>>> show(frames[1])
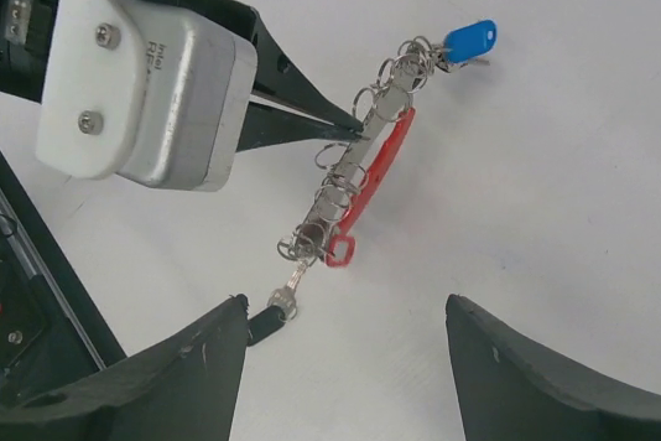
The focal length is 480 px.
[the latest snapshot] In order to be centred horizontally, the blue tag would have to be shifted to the left.
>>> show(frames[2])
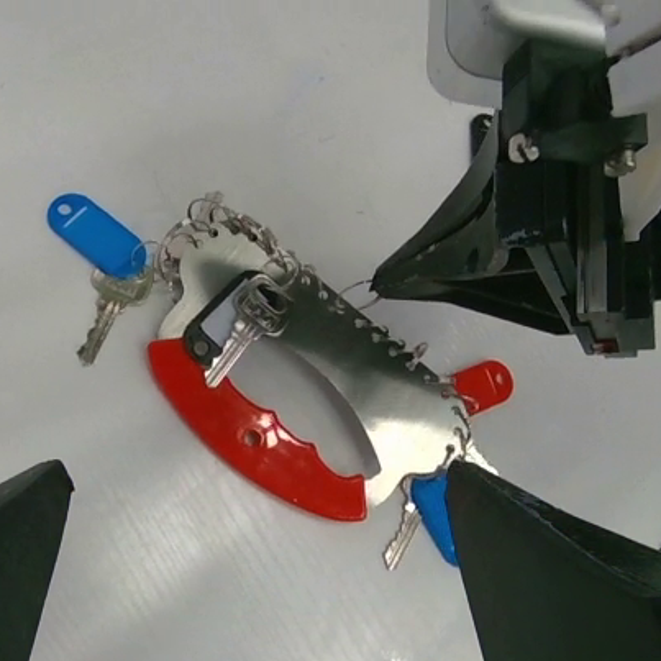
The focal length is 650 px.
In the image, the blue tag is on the left.
